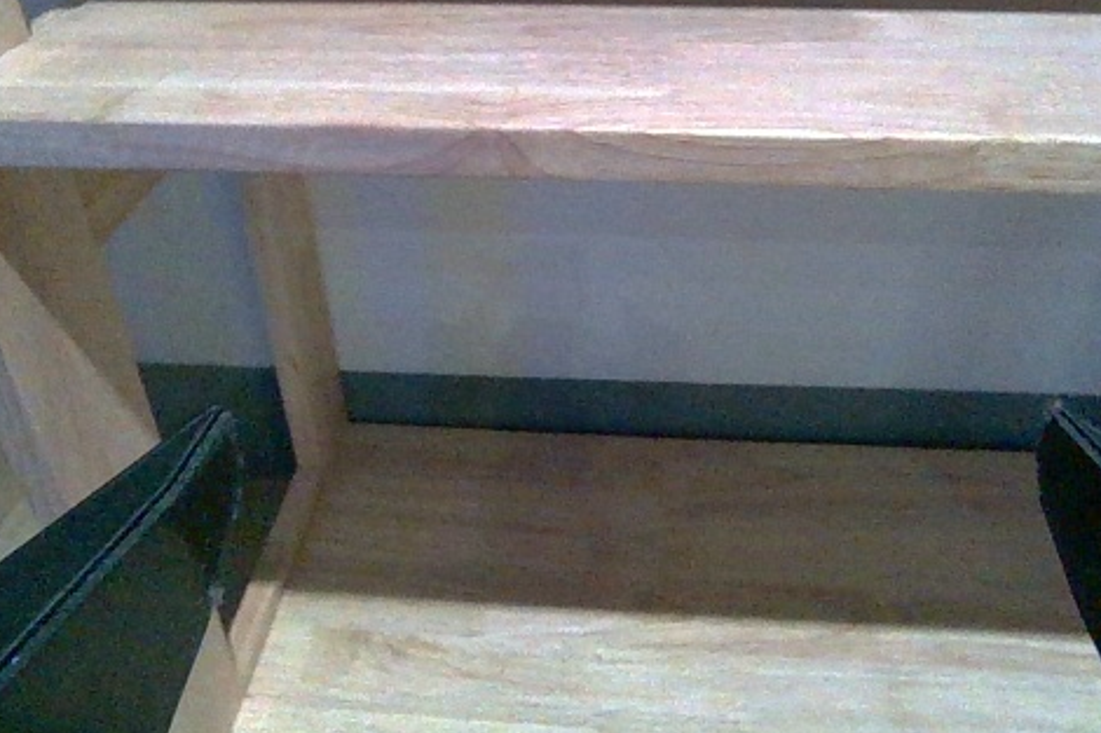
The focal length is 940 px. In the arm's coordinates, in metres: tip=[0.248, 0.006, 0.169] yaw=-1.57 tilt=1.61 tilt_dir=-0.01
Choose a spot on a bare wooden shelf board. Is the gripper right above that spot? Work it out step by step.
Bare wooden shelf board: pixel (626, 97)
Going straight down, the gripper lands at: (626, 711)
Error right in the picture ≈ 0.013 m
Error up in the picture ≈ 0.192 m
Picture right, in the arm's axes = (cos(yaw), sin(yaw)) = (cos(-1.57), sin(-1.57)) = (0.001, -1.000)
Picture up, in the arm's axes = (-sin(yaw), cos(yaw)) = (1.000, 0.001)
Move = error right × picture right + error up × picture up = 0.013 × (0.001, -1.000) + 0.192 × (1.000, 0.001) = (0.192, -0.013) m
New position = tip + move = (0.248, 0.006) + (0.192, -0.013) = (0.440, -0.007) m
Distance to move = √(0.192² + (-0.013)²) = 0.192 m
Lined up (within 0.02 m)? 0.192 ≥ 0.02, so no
